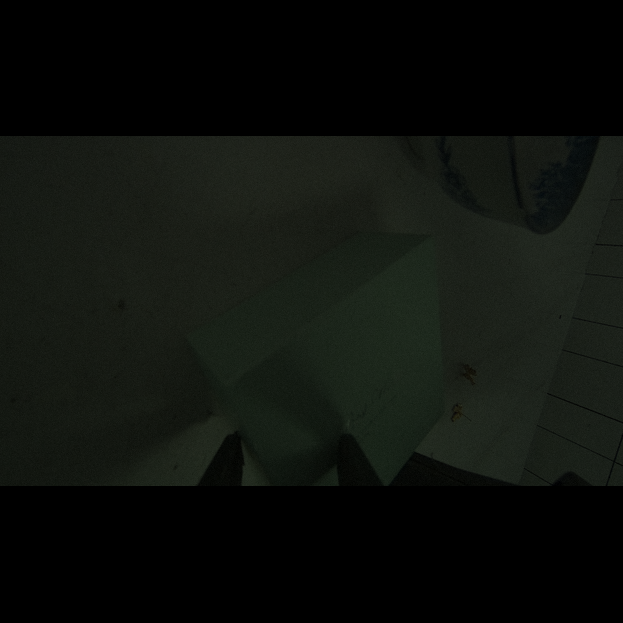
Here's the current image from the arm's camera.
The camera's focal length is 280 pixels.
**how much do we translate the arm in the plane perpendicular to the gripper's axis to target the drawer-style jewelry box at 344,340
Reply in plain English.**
Shift 0.02 m right and 0.03 m up.

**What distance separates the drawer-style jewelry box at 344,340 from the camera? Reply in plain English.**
0.09 m from the camera.

